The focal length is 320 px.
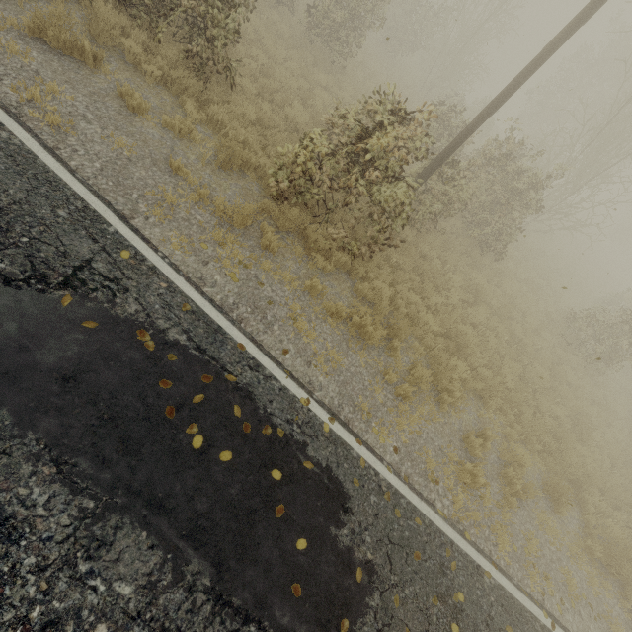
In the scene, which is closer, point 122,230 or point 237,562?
point 237,562

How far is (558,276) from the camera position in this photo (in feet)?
63.2

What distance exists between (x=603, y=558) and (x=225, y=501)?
912cm

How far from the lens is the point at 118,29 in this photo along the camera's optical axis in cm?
660

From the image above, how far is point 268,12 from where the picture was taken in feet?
41.5

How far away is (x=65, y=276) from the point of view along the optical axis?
3869 mm

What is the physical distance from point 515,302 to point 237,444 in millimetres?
12520

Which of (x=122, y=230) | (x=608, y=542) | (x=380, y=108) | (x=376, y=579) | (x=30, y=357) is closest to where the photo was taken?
(x=30, y=357)

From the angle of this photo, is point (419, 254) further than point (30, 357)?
Yes

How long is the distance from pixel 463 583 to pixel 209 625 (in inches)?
158

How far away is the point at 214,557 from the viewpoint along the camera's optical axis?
332cm

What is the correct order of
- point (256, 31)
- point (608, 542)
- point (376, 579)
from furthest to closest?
point (256, 31)
point (608, 542)
point (376, 579)

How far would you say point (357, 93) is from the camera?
14.3 metres

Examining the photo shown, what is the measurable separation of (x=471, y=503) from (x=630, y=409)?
12728 millimetres

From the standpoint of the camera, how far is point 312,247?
6805 mm

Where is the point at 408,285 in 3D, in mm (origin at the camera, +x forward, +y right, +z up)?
(8430, 2463, 803)

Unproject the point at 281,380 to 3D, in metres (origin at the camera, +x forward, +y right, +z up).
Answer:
(4.92, -0.53, -1.01)

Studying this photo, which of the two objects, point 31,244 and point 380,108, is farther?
point 380,108

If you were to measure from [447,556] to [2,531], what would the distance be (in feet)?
18.5

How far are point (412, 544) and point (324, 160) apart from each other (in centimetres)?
709

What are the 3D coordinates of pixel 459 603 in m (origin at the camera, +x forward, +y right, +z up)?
(4.71, 2.14, -4.29)

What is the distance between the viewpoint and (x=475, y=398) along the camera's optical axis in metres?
8.06

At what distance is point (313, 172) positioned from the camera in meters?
6.44
